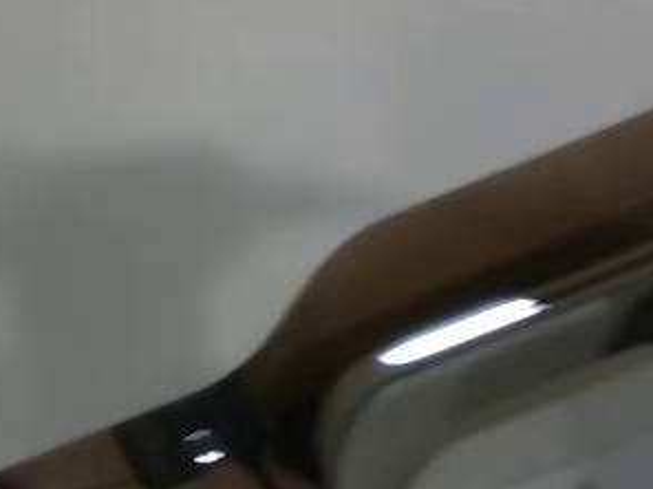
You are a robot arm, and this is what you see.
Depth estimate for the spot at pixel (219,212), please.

359 mm.

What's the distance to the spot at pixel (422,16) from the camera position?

364 mm.

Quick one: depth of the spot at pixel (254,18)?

356 mm.

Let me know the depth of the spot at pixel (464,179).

370 mm.

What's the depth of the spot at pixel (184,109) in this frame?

355 mm.

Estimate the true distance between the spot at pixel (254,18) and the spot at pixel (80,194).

64 mm.

